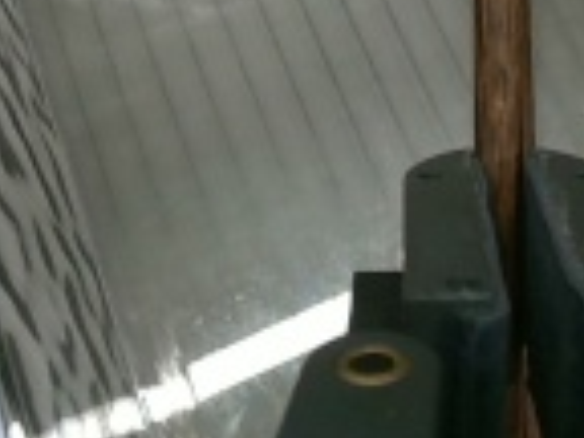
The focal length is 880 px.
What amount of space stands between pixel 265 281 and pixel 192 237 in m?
0.021

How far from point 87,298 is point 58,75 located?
0.219 feet

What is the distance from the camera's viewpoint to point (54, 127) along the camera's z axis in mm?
232

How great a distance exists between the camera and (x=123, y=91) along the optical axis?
232 millimetres

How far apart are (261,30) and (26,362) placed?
0.384ft

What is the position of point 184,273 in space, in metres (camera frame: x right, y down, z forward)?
(-0.024, 0.013, 0.216)

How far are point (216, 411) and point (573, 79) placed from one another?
11.9 cm

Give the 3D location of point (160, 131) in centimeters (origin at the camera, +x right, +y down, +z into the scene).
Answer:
(-3.2, -2.2, 22.8)

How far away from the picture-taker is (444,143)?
0.217 metres

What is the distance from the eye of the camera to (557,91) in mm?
217

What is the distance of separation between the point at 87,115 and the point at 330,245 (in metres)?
0.071

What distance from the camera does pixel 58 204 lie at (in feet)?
0.683

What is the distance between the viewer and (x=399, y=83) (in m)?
0.223

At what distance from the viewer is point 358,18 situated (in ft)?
0.756

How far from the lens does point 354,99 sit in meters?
0.224

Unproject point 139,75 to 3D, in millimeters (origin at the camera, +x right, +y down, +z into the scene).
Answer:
(-38, -37, 233)

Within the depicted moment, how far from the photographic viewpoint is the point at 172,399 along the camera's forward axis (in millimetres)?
208
